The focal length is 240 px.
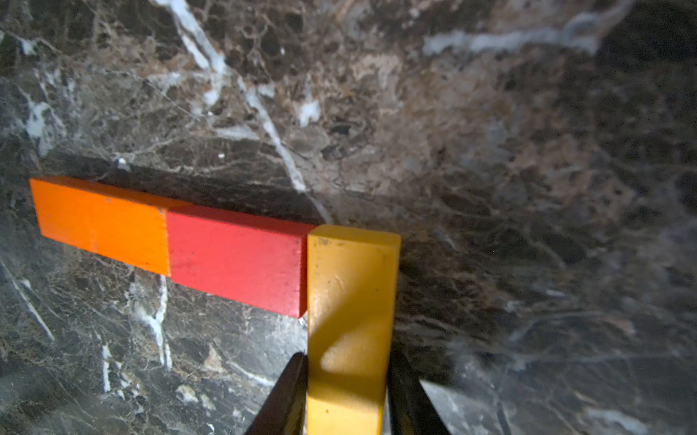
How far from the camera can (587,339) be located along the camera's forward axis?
0.246 ft

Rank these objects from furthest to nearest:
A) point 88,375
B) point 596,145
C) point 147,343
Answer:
point 88,375, point 147,343, point 596,145

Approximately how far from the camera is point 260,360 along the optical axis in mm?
118

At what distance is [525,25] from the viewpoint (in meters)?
0.064

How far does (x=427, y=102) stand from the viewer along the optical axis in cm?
7.5

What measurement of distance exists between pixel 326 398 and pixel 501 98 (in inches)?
4.23

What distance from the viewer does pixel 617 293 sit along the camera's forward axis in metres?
0.070

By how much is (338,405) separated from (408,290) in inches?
1.82

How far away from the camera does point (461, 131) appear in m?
0.073

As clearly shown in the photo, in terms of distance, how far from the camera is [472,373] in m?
0.088

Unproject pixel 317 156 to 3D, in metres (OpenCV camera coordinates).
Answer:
(-0.010, -0.022, 0.089)

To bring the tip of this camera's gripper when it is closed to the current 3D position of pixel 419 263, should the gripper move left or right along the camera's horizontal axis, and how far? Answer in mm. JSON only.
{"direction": "right", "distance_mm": 25}

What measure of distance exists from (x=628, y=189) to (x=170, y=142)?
0.160 m

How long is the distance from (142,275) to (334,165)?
0.123 m

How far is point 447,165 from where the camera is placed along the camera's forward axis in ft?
0.251

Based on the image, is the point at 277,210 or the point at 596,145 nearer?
the point at 596,145

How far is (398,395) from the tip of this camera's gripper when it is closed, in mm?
25

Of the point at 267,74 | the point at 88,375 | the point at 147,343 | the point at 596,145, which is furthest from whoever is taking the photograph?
the point at 88,375

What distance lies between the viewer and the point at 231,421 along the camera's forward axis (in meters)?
0.135

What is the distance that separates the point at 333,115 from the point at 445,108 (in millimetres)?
36

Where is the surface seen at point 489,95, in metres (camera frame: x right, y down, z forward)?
(0.041, -0.034, 0.070)

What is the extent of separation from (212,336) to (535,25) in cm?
16.8

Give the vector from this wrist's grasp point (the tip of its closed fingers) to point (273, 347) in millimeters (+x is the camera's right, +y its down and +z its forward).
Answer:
(-34, 3, 19)

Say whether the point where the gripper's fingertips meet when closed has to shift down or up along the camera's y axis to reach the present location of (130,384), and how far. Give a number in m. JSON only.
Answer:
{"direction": "down", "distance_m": 0.047}

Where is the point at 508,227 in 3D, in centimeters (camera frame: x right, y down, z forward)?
(5.0, 0.1, 7.5)

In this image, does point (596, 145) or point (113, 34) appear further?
point (113, 34)
